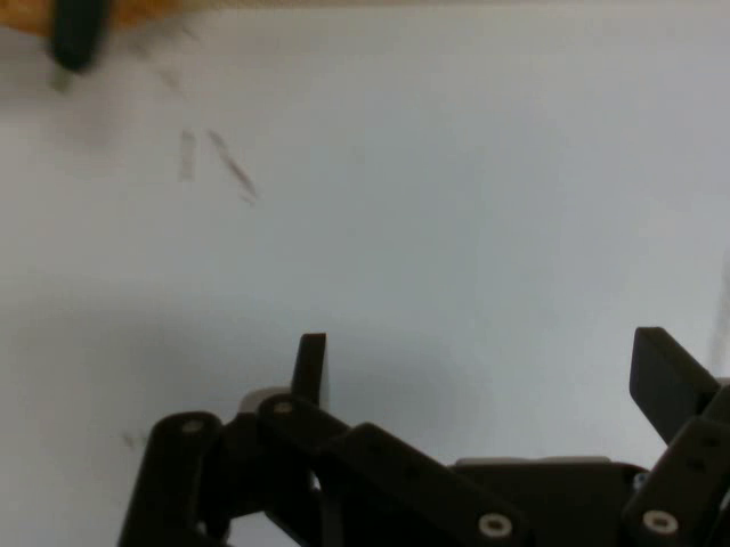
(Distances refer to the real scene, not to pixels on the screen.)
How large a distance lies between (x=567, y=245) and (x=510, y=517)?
0.259m

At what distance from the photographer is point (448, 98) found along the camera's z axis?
357 millimetres

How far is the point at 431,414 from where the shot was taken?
328mm

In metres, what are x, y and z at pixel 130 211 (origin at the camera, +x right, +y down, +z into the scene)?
(-0.120, -0.031, 0.355)

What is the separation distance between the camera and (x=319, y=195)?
352mm

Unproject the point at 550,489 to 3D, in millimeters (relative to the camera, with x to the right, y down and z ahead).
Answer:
(30, 35, 112)

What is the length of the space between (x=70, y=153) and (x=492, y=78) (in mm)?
221

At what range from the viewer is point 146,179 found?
35.7 cm

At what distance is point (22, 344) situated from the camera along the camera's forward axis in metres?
0.346

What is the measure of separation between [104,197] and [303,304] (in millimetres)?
118

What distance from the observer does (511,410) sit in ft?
1.070

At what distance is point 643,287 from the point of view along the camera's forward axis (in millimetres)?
333

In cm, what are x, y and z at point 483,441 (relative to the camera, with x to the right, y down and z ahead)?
(5.5, 7.9, 32.4)

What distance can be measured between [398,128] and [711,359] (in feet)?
0.615

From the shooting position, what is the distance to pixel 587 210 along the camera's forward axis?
1.122 ft

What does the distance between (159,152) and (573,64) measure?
0.218 meters

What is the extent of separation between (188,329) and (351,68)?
0.159 m

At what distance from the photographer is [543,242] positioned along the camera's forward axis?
1.117 feet
